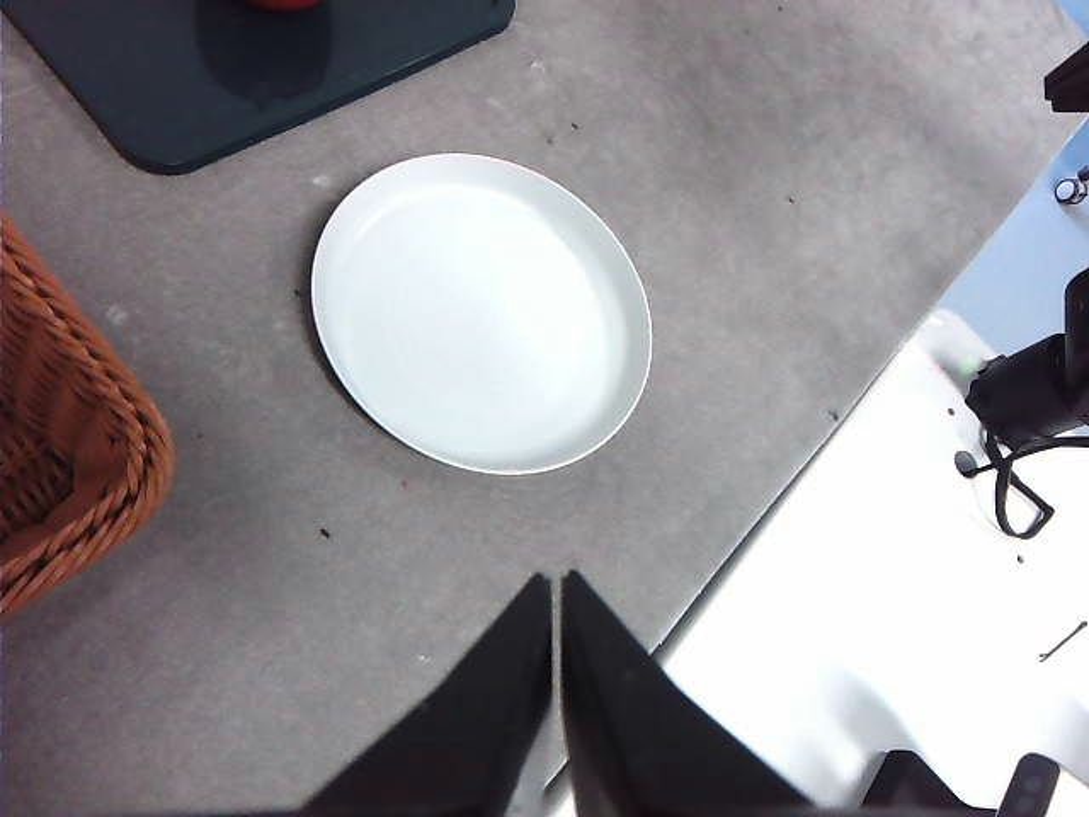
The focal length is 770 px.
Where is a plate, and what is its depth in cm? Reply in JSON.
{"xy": [482, 310], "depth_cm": 42.4}
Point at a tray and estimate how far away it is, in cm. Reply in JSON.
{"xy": [239, 77], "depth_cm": 41.3}
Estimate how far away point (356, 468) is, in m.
0.372
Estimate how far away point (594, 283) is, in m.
0.457
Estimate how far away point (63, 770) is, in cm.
29.2
